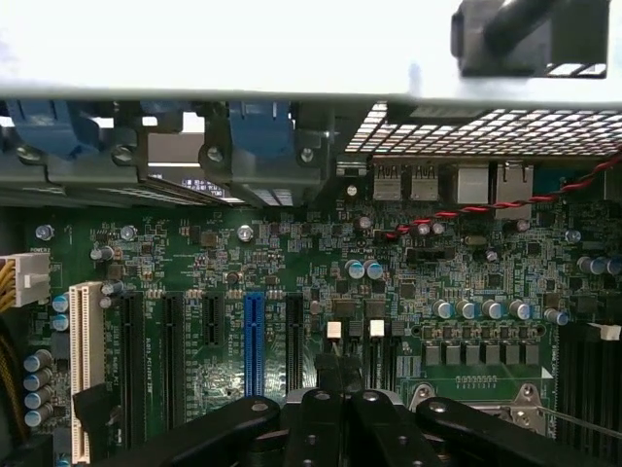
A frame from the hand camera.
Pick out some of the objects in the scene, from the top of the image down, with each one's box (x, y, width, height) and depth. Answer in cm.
1. blue plastic latch: [6, 100, 93, 60]; 7.1 cm
2. blue plastic latch: [228, 101, 66, 58]; 7.3 cm
3. silver cylindrical capacitor: [89, 246, 26, 16]; 18.5 cm
4. white power connector: [0, 252, 50, 55]; 17.7 cm
5. silver cylindrical capacitor: [577, 257, 29, 18]; 19.4 cm
6. silver cylindrical capacitor: [345, 260, 20, 19]; 18.8 cm
7. white expansion slot: [69, 282, 36, 182]; 17.8 cm
8. blue expansion slot: [244, 292, 20, 104]; 18.7 cm
9. black memory slot: [119, 292, 28, 157]; 18.9 cm
10. black expansion slot: [162, 292, 24, 138]; 18.9 cm
11. black memory slot: [286, 293, 18, 99]; 18.9 cm
12. silver cylindrical capacitor: [482, 300, 20, 20]; 19.1 cm
13. silver cylindrical capacitor: [432, 300, 21, 19]; 18.9 cm
14. silver cylindrical capacitor: [456, 300, 19, 19]; 19.1 cm
15. silver cylindrical capacitor: [509, 300, 22, 20]; 19.2 cm
16. silver cylindrical capacitor: [544, 308, 26, 18]; 19.6 cm
17. silver cylindrical capacitor: [23, 348, 29, 25]; 18.8 cm
18. silver cylindrical capacitor: [23, 368, 29, 24]; 18.5 cm
19. silver cylindrical capacitor: [24, 385, 29, 25]; 18.6 cm
20. silver cylindrical capacitor: [24, 403, 29, 25]; 18.6 cm

